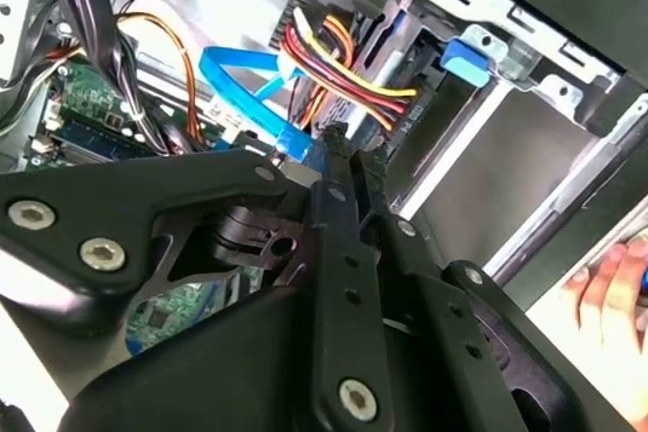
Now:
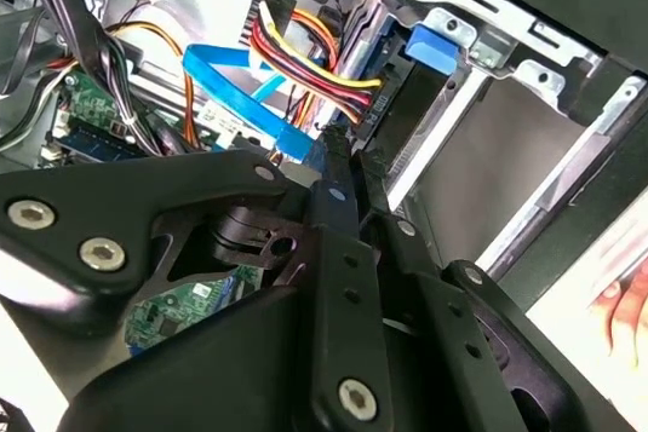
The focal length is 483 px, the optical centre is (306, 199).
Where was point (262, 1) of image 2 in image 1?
[296, 8]
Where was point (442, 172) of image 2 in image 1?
hidden
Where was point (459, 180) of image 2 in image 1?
[456, 176]
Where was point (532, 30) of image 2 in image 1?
[562, 50]
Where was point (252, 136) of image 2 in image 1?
[251, 130]
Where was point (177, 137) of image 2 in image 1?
[184, 133]
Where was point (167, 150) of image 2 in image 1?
[174, 147]
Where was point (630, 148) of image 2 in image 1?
[639, 158]
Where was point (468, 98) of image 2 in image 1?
[493, 108]
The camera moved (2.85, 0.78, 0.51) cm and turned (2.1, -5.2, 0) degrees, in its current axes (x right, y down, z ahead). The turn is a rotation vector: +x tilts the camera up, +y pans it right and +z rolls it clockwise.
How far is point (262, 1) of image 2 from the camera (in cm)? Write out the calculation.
Match in image 1: (296, 8)
Lens distortion: small
Corrected for the turn = (296, 8) rotated by (-2.1, 5.2, 0) degrees = (340, 28)
Disparity in x = 340 - 262 = 78 px
Pixels from centre = 340 - 306 = 34 px
Depth = (focal length · move right - pixels from centre · move ahead) / disparity = (483 · 2.85 - 34 · 0.51) / 78 = (1376.55 - 17.34) / 78 = 1359.21 / 78 = 17.4 cm
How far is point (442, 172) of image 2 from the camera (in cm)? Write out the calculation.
Match in image 1: hidden, so can't triangulate
Estimated depth ≈ 31.0 cm
